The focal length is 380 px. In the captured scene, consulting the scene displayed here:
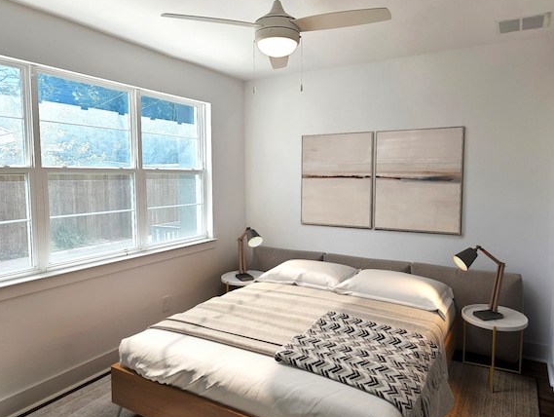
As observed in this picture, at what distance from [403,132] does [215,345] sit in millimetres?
2392

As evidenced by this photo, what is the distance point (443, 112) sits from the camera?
3.19 m

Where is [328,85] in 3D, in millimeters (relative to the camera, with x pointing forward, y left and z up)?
(3704, -509, 1213)

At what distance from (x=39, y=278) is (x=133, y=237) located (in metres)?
0.86

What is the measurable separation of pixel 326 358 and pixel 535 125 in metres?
2.41

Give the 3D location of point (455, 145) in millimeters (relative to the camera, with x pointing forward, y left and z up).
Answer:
(3147, -1506, 531)

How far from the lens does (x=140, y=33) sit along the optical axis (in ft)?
9.28

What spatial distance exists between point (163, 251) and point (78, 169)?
3.24 feet

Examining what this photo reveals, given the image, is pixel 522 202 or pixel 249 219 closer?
pixel 522 202

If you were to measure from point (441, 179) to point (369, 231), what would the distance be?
0.81m

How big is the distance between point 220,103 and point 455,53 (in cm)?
225

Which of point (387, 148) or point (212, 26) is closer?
point (212, 26)

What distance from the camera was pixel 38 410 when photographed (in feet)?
8.14

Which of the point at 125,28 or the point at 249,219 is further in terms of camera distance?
the point at 249,219

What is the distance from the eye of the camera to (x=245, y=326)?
2437mm

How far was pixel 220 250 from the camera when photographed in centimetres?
408

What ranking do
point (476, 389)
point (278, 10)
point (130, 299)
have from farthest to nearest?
point (130, 299) → point (476, 389) → point (278, 10)

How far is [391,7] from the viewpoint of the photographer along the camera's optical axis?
2297mm

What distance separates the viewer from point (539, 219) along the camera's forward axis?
9.48 ft

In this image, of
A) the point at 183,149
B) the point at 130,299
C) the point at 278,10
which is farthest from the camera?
the point at 183,149

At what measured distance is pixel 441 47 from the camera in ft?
9.95

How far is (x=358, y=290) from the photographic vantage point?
119 inches

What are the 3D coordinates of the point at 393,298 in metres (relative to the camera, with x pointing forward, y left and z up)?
(2.86, -0.89, -0.68)
